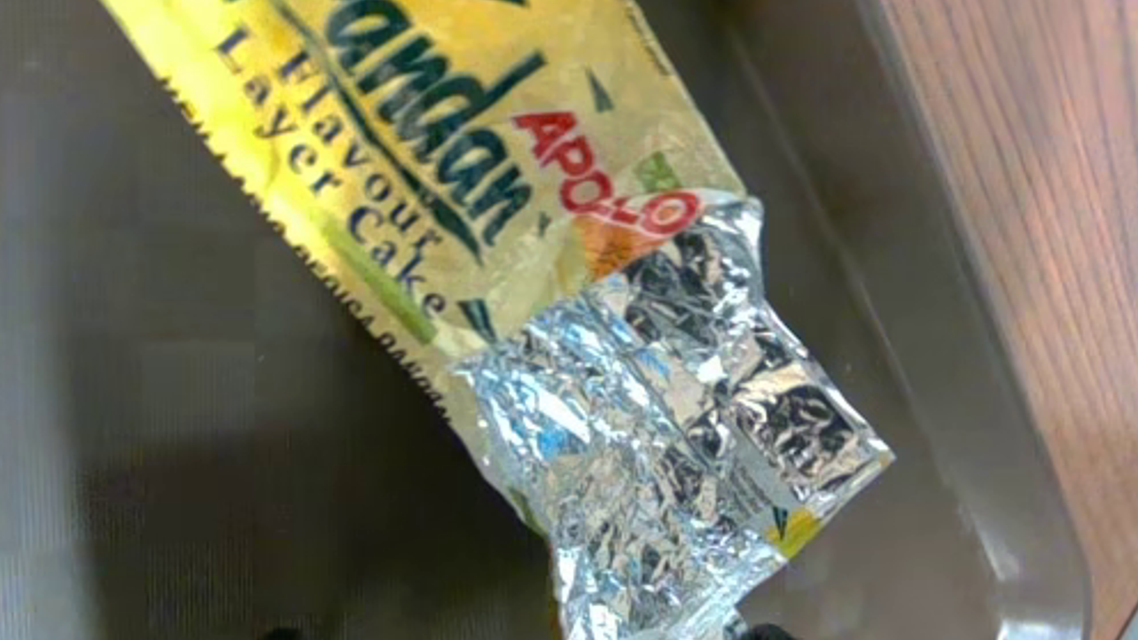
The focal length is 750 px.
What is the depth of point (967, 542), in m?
0.179
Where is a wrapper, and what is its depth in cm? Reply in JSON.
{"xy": [457, 134], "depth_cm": 8.8}
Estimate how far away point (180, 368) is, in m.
0.089
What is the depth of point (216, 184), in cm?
8.7
